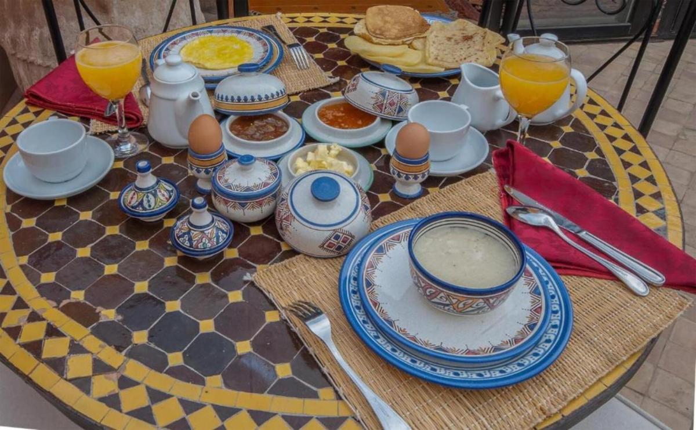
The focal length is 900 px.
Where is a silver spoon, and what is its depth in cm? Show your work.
Pixel: (551, 224)
Opposite edges: (511, 206), (648, 291)
Size in the image = sqrt((648 - 511)**2 + (291 - 206)**2) = 161 px
Real size ~ 19.7 cm
Depth = focal length * real size / size in the image = 900 * 19.7 / 161 = 110.1 cm
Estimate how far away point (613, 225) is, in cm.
109.6
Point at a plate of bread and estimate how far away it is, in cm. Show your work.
Pixel: (421, 41)
Opposite edges: (345, 38), (502, 49)
Size in the image = sqrt((502 - 345)**2 + (49 - 38)**2) = 157 px
Real size ~ 25.4 cm
Depth = focal length * real size / size in the image = 900 * 25.4 / 157 = 145.6 cm
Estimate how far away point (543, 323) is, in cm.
94.2
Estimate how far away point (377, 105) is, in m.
1.238
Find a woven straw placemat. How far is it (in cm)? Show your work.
Pixel: (484, 408)
Opposite edges: (278, 307), (668, 324)
Size in the image = sqrt((668 - 278)**2 + (324 - 307)**2) = 390 px
Real size ~ 41.9 cm
Depth = focal length * real size / size in the image = 900 * 41.9 / 390 = 96.7 cm
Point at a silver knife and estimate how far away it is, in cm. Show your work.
Pixel: (594, 241)
Opposite edges: (504, 186), (664, 282)
Size in the image = sqrt((664 - 504)**2 + (282 - 186)**2) = 187 px
Real size ~ 22.0 cm
Depth = focal length * real size / size in the image = 900 * 22.0 / 187 = 105.9 cm
